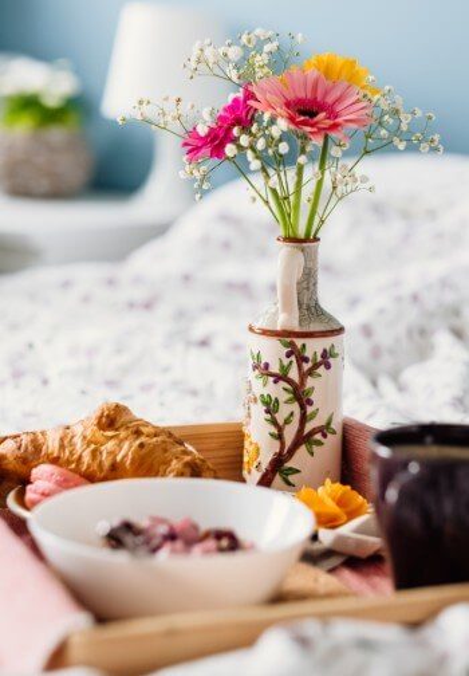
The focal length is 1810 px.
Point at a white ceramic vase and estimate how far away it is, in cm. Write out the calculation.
Location: (295, 382)
Endpoints: (290, 490), (300, 240)
Apparent size = sqrt((300 - 290)**2 + (490 - 240)**2) = 250 px
Actual size ~ 18.1 cm
Depth = focal length * actual size / apparent size = 1810 * 18.1 / 250 = 131.0 cm
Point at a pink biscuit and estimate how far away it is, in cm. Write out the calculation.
Location: (50, 483)
Endpoints: (24, 495), (75, 474)
Apparent size = sqrt((75 - 24)**2 + (495 - 474)**2) = 55 px
Actual size ~ 3.7 cm
Depth = focal length * actual size / apparent size = 1810 * 3.7 / 55 = 121.8 cm
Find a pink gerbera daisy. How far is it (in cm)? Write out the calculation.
Location: (312, 103)
Endpoints: (252, 90), (370, 117)
Apparent size = sqrt((370 - 252)**2 + (117 - 90)**2) = 121 px
Actual size ~ 8.4 cm
Depth = focal length * actual size / apparent size = 1810 * 8.4 / 121 = 125.7 cm
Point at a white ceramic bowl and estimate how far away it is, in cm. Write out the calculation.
Location: (173, 573)
Endpoints: (39, 546), (304, 543)
Apparent size = sqrt((304 - 39)**2 + (546 - 543)**2) = 265 px
Actual size ~ 15.3 cm
Depth = focal length * actual size / apparent size = 1810 * 15.3 / 265 = 104.5 cm
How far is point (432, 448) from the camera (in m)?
1.094
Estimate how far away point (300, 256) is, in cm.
129.6
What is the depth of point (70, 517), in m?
1.109
